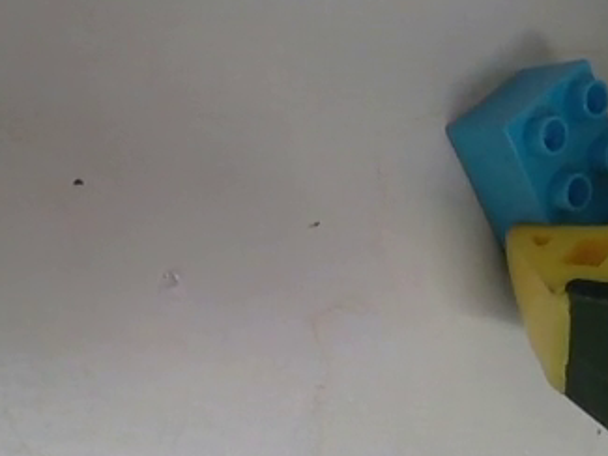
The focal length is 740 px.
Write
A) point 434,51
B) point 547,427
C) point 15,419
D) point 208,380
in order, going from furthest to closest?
point 547,427 > point 434,51 > point 208,380 > point 15,419

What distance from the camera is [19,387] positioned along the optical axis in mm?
147

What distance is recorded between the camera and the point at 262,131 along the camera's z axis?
6.79 inches

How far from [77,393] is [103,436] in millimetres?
12

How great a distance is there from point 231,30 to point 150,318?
0.220 ft

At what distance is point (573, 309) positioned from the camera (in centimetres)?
16.9

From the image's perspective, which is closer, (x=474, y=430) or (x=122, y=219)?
(x=122, y=219)

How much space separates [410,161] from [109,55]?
82 mm

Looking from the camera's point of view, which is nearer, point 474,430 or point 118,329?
point 118,329

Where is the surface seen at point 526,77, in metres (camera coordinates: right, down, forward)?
(0.056, -0.038, 0.202)

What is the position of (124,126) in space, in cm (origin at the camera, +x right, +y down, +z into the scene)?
(-3.9, -2.2, 15.6)

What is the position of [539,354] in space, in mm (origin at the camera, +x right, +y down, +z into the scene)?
(57, 31, 189)

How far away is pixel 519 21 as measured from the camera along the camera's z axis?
20.9 cm

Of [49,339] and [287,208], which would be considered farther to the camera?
[287,208]

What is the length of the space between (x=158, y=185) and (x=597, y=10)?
5.50 inches

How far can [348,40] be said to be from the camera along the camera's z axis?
0.600 ft

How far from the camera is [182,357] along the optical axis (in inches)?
6.53

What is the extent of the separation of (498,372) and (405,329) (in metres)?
0.036

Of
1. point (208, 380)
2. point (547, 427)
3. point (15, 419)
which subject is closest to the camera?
point (15, 419)

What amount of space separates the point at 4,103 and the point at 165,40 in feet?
0.124

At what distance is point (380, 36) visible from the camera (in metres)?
0.187

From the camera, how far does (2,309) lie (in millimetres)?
145

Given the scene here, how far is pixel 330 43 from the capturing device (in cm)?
18.0
